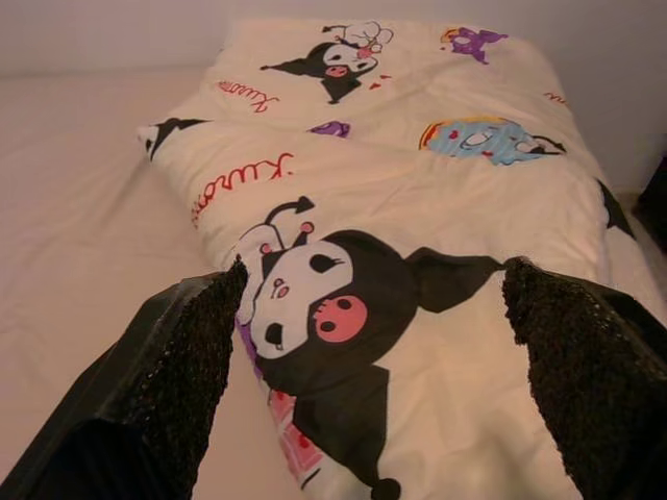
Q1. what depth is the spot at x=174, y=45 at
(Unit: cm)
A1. about 91.1 centimeters

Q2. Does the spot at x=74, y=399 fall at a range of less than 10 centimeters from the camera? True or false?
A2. true

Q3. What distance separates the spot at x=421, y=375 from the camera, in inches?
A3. about 10.5 inches

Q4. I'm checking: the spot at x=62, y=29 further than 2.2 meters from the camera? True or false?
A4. false

